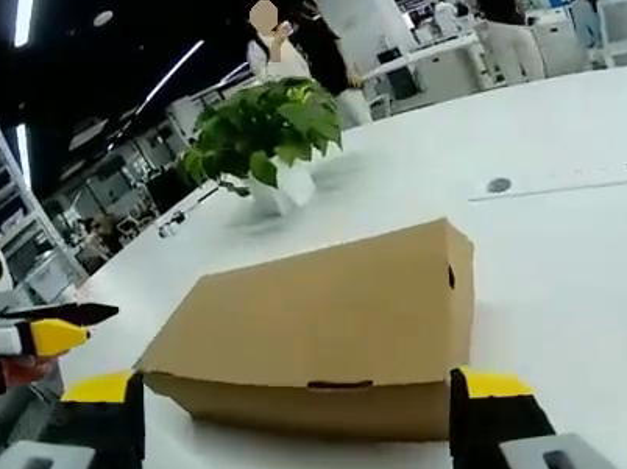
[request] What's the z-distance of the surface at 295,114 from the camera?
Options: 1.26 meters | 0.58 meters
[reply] 0.58 meters
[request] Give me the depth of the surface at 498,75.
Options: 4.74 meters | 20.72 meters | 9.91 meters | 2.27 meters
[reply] 2.27 meters
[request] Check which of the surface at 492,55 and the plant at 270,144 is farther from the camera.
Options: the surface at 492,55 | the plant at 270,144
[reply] the surface at 492,55
